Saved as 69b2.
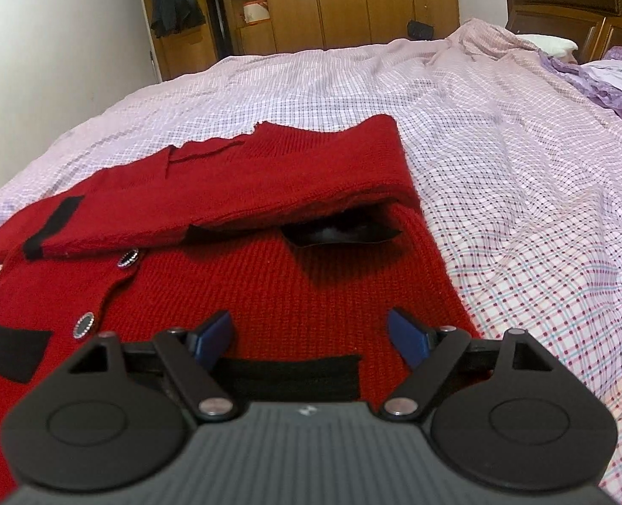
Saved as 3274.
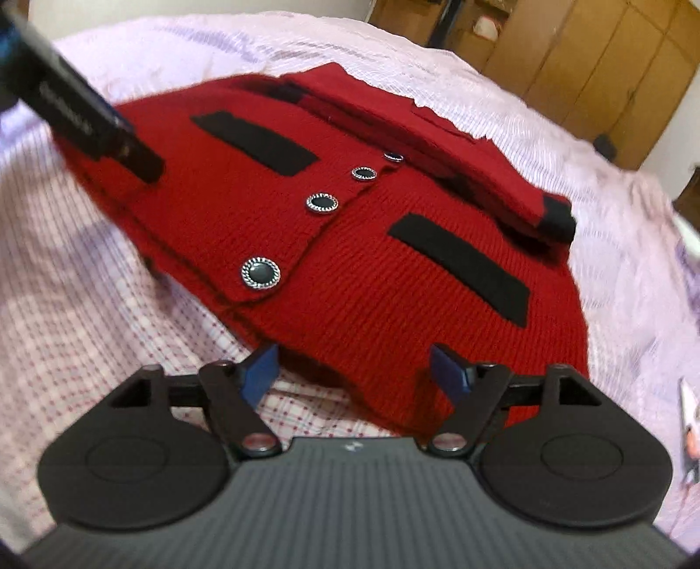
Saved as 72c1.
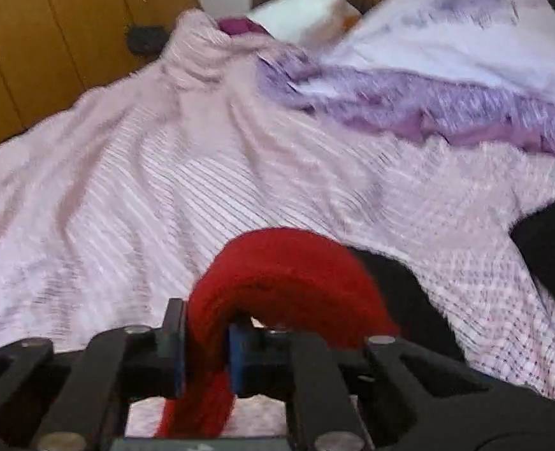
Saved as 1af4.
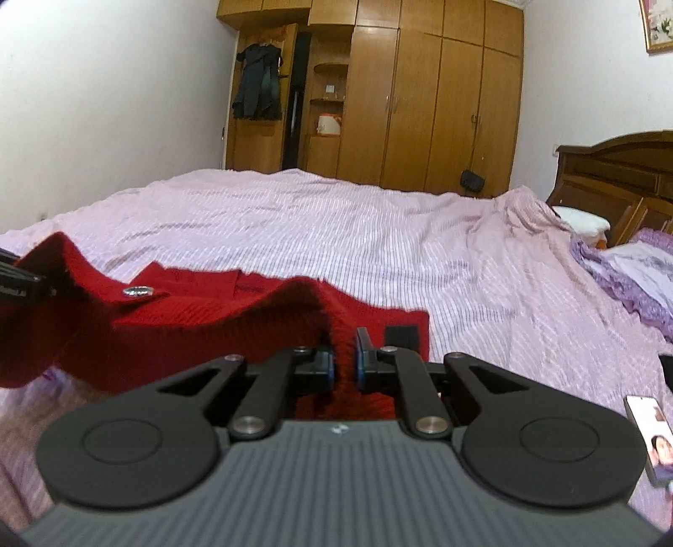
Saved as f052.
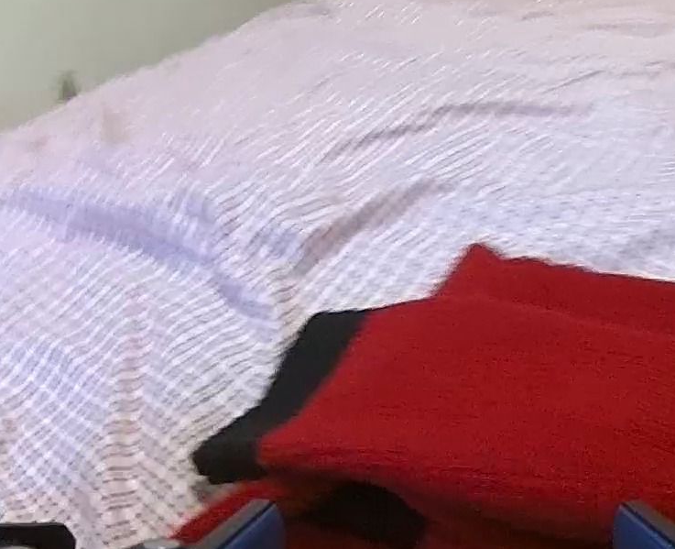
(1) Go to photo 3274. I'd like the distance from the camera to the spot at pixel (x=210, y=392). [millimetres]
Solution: 74 millimeters
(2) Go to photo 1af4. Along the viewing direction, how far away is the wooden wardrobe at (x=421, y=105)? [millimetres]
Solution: 2372 millimeters
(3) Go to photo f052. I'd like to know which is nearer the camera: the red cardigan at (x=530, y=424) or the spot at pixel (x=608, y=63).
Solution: the red cardigan at (x=530, y=424)
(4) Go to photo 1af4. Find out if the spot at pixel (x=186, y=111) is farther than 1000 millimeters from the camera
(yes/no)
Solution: yes
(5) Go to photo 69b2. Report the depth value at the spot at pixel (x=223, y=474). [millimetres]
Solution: 40 millimeters
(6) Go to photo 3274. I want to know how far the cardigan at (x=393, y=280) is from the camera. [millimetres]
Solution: 186 millimeters
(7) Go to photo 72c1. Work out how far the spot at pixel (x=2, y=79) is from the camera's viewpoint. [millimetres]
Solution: 2095 millimeters
